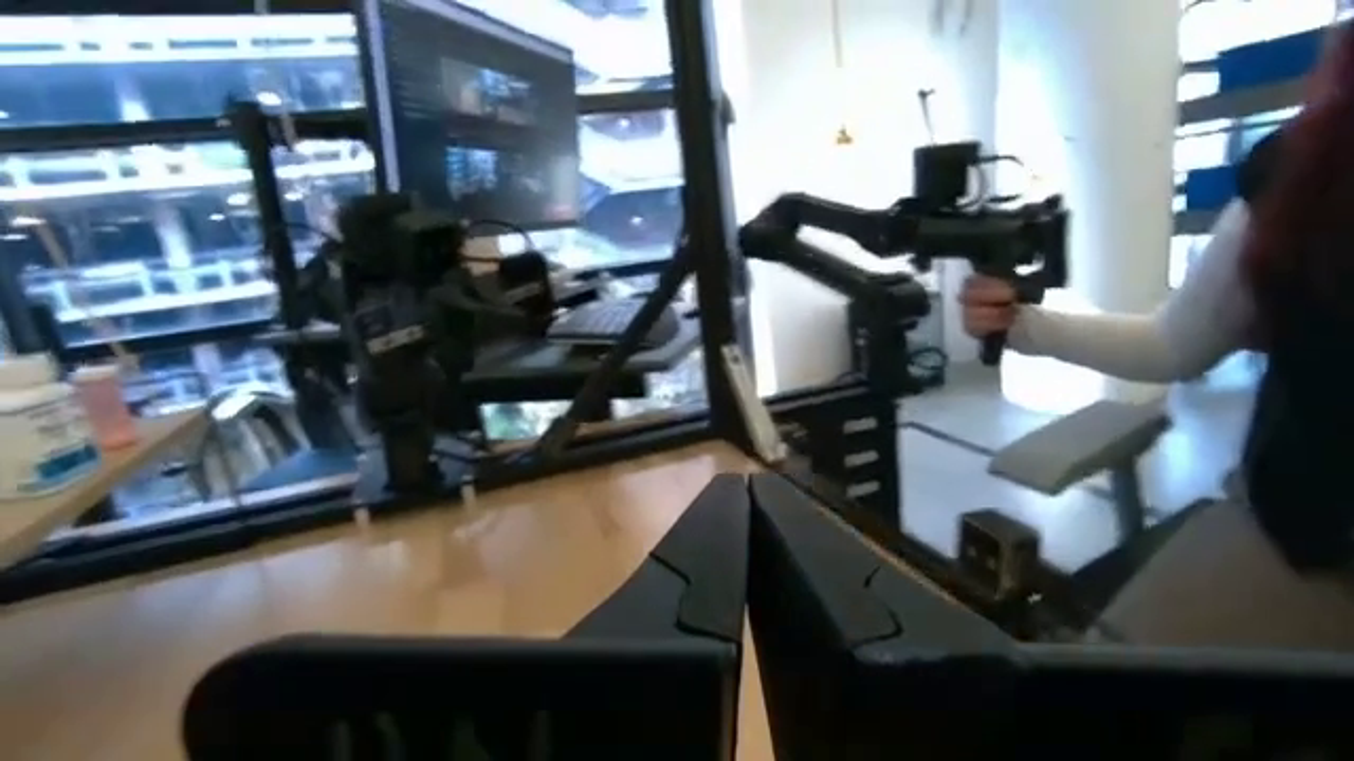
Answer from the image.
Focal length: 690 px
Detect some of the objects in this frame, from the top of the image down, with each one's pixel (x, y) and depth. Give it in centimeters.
1. blue storage bin: [1287, 58], 247.6 cm
2. black computer monitor: [472, 115], 108.5 cm
3. pink cup: [98, 387], 50.6 cm
4. grey bench: [1101, 436], 78.7 cm
5. black drawer unit: [843, 440], 89.8 cm
6. white plastic container: [47, 444], 42.4 cm

